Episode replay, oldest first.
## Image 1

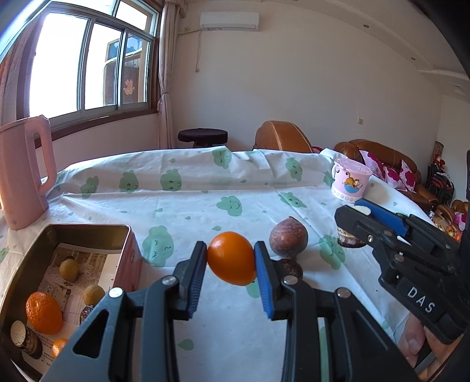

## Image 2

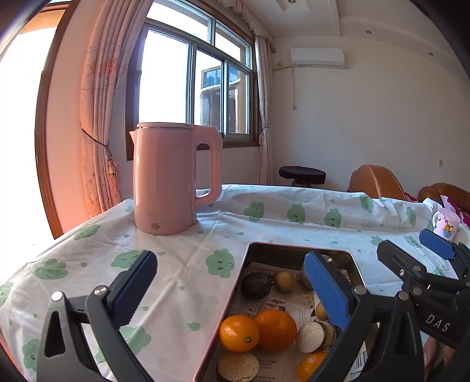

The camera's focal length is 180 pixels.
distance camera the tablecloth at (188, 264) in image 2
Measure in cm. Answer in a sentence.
It's 25.4 centimeters away.

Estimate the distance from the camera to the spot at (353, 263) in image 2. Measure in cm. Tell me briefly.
Maybe 18.1 centimeters.

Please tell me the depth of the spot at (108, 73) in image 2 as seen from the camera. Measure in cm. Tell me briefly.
55.2 centimeters from the camera.

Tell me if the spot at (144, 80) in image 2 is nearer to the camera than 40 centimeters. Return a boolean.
false

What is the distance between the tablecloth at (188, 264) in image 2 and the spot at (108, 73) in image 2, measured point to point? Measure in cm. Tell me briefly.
Around 93.7 centimeters, point to point.

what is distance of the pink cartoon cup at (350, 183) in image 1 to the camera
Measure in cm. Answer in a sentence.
The pink cartoon cup at (350, 183) in image 1 sits about 34.0 centimeters away.

